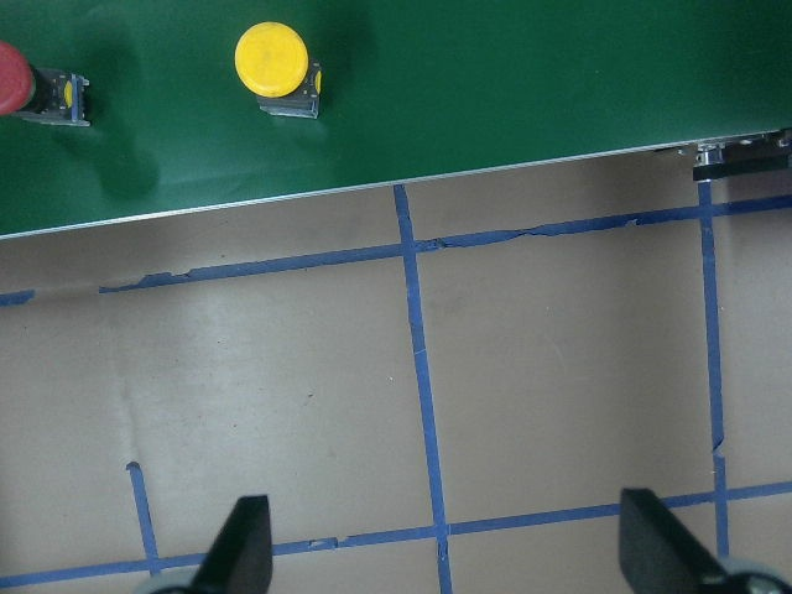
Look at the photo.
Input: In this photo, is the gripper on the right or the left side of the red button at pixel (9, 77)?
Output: right
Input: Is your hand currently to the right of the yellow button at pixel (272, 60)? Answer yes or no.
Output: yes
